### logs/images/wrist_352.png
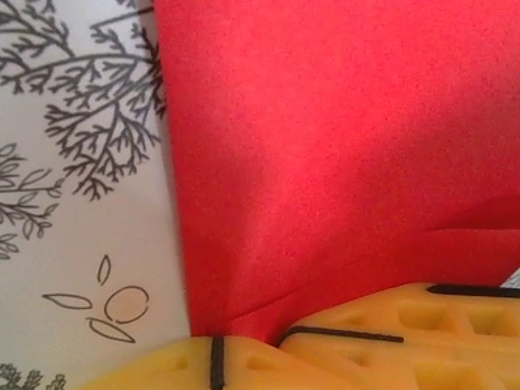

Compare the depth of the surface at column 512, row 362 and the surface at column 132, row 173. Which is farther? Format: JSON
{"value": "surface at column 512, row 362"}
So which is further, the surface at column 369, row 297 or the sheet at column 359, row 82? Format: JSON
{"value": "surface at column 369, row 297"}
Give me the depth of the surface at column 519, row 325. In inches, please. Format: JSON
{"value_in": 4.0}
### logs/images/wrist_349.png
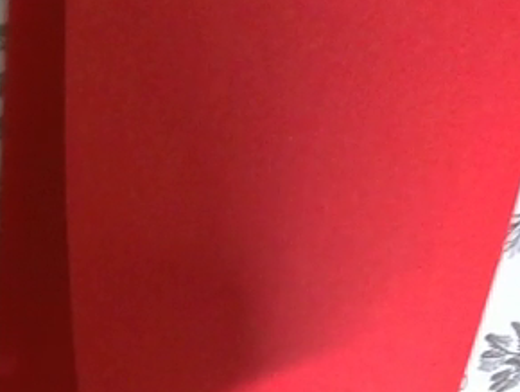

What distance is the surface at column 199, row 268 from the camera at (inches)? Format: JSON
{"value_in": 3.6}
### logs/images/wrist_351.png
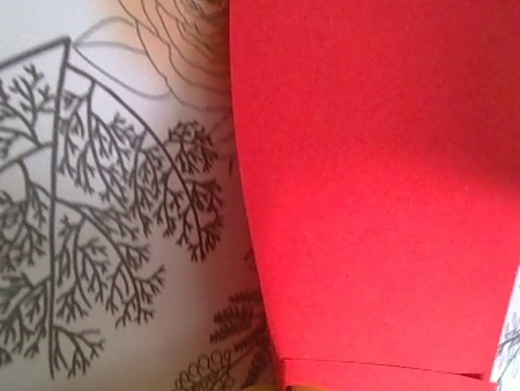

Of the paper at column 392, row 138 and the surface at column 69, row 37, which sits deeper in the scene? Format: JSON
{"value": "paper at column 392, row 138"}
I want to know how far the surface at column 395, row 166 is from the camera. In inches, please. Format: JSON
{"value_in": 4.6}
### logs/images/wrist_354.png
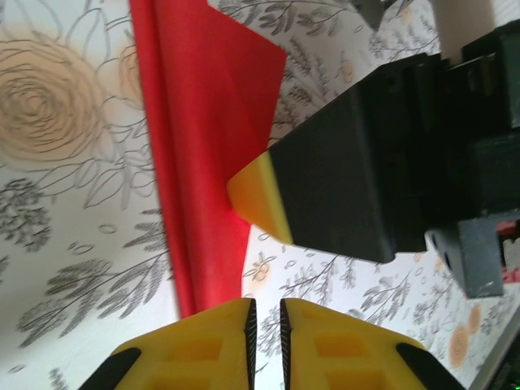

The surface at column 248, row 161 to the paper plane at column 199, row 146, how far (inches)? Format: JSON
{"value_in": 1.1}
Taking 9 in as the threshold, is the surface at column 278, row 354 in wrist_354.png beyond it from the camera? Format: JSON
{"value": false}
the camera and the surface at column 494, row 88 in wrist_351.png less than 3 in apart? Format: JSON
{"value": false}
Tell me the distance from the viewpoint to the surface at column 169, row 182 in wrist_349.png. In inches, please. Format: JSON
{"value_in": 3.4}
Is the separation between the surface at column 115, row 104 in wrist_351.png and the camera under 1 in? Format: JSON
{"value": false}
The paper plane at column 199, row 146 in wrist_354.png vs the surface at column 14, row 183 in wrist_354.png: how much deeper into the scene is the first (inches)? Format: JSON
{"value_in": 1.2}
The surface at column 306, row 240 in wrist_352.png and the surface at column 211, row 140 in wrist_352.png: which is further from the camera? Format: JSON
{"value": "surface at column 306, row 240 in wrist_352.png"}
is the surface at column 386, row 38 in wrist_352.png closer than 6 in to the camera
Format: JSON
{"value": true}
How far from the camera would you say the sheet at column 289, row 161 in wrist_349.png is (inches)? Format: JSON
{"value_in": 3.8}
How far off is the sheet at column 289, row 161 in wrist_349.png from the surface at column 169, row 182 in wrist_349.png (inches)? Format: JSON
{"value_in": 0.7}
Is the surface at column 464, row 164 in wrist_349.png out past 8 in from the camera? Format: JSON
{"value": false}
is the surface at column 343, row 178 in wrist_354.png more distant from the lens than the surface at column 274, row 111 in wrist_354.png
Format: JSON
{"value": false}
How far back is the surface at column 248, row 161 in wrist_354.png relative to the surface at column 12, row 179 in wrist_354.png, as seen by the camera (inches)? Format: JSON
{"value_in": 2.0}
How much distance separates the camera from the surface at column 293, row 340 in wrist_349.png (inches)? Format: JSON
{"value_in": 4.3}
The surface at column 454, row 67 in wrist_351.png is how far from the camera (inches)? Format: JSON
{"value_in": 4.9}
